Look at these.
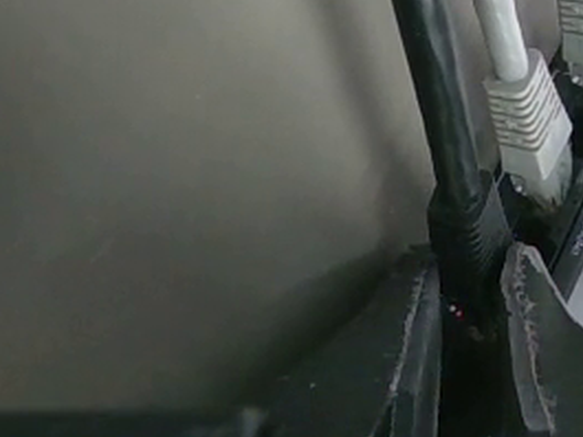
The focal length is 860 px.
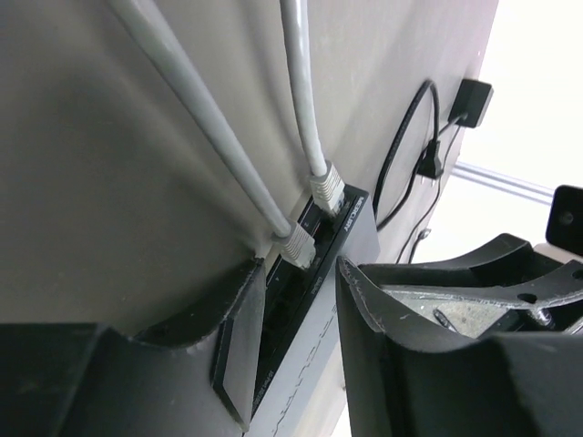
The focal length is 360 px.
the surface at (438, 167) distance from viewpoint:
0.40 m
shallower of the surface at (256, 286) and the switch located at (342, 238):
The surface at (256, 286)
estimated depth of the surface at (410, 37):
0.22 m
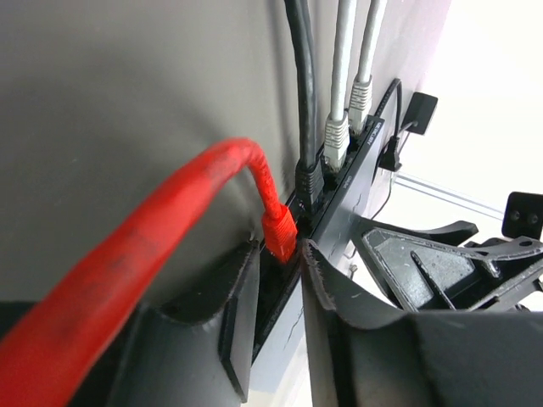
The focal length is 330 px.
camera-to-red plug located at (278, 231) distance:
0.13 m
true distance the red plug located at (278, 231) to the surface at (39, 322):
0.10 m
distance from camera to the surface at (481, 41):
0.52 m
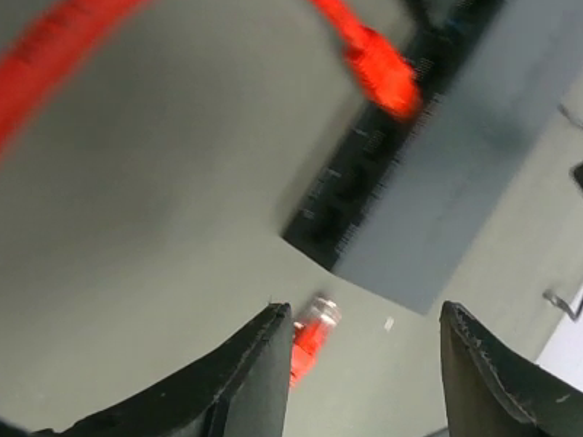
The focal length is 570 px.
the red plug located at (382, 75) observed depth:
0.17 m
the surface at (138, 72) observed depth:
0.13 m
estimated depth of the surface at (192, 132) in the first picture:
0.10 m
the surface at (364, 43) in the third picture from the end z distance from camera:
0.16 m
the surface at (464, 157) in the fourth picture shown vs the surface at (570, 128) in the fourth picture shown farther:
The surface at (570, 128) in the fourth picture shown
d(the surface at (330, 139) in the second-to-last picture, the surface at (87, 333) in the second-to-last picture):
0.14 m
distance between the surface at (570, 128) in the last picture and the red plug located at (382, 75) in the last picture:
0.26 m
